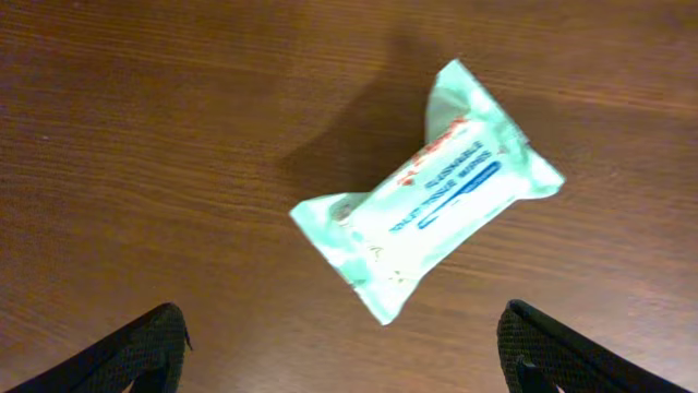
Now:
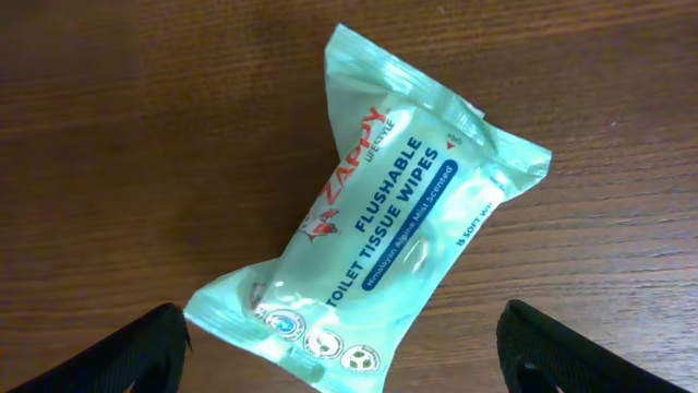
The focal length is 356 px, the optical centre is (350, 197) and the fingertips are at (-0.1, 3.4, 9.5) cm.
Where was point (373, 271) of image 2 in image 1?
[426, 218]
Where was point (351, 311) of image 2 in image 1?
[404, 240]
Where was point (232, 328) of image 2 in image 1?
[317, 231]
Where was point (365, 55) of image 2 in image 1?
[466, 82]
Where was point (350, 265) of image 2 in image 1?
[413, 209]
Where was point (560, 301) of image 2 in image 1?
[541, 287]
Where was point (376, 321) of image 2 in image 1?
[417, 251]
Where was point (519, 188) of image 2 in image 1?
[536, 193]
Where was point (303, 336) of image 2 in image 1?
[365, 249]
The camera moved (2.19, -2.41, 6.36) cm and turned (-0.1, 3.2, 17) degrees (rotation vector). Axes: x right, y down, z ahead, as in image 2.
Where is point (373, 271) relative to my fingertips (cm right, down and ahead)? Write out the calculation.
In image 1: (426, 218)
Lens distortion: small
Corrected for the turn = (426, 218) rotated by (0.1, -3.2, -17) degrees = (408, 197)
Shift in y = 197 - 271 = -74 px
Pixels from centre = 197 - 197 = 0 px
Depth = (focal length · move down - pixels from centre · move ahead) / shift = (356 · (-2.41) - 0 · 6.36) / (-74) = (-857.96 - 0) / (-74) = -857.96 / (-74) = 11.6 cm
Right of the camera = (x - centre x) · depth / focal length = (373 - 350) · 11.6 / 356 = 0.7 cm
Down from the camera = (y - centre y) · depth / focal length = (271 - 197) · 11.6 / 356 = 2.4 cm
Offset = (right, down, depth) - fingertips = (0.7, 2.4, 11.6) - (-0.1, 3.4, 9.5) = (0.8, -1.0, 2.1) cm
Between the fingers? no
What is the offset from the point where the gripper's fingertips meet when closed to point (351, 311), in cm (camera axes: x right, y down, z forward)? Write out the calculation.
In image 1: (404, 240)
Lens distortion: small
Corrected for the turn = (404, 240) rotated by (0.1, -3.2, -17) degrees = (394, 224)
Shift in y = 224 - 311 = -87 px
Pixels from centre = 224 - 197 = 27 px
Depth = (focal length · move down - pixels from centre · move ahead) / shift = (356 · (-2.41) - 27 · 6.36) / (-87) = (-857.96 - 171.72) / (-87) = -1029.68 / (-87) = 11.8 cm
Right of the camera = (x - centre x) · depth / focal length = (351 - 350) · 11.8 / 356 = 0.0 cm
Down from the camera = (y - centre y) · depth / focal length = (311 - 197) · 11.8 / 356 = 3.8 cm
Offset = (right, down, depth) - fingertips = (0.0, 3.8, 11.8) - (-0.1, 3.4, 9.5) = (0.1, 0.4, 2.3) cm
Between the fingers? no
